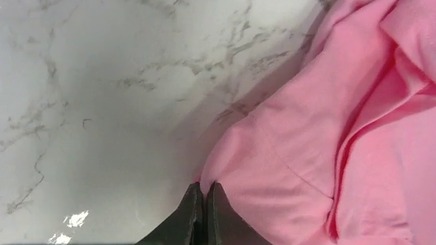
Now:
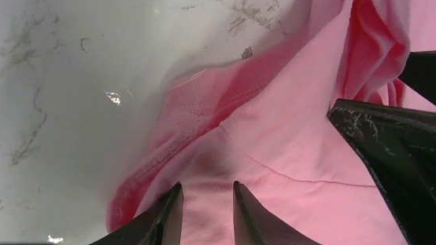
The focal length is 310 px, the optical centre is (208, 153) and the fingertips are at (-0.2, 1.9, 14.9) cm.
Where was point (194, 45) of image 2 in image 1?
[182, 129]
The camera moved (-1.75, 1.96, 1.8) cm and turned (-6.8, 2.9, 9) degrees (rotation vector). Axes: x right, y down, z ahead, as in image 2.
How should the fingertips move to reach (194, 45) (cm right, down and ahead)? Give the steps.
In image 1: (182, 129)
Lens distortion: small
Corrected for the turn = (182, 129) rotated by (6.8, -2.9, -9) degrees = (159, 97)
Disparity in y = 97 - 45 = 52 px
Pixels from centre = 97 - 153 = -56 px
Depth = (focal length * move down - pixels from centre * move ahead) / disparity = (310 * 1.96 - (-56) * 1.8) / 52 = (607.6 - (-100.8)) / 52 = 708.4 / 52 = 13.6 cm
Right of the camera = (x - centre x) * depth / focal length = (194 - 208) * 13.6 / 310 = -0.6 cm
Down from the camera = (y - centre y) * depth / focal length = (45 - 153) * 13.6 / 310 = -4.7 cm
From the fingertips = (right, down, depth) - fingertips = (-0.6, -4.7, 13.6) - (-0.2, 1.9, 14.9) = (-0.4, -6.6, -1.3) cm
Is that point where the fingertips would close? no
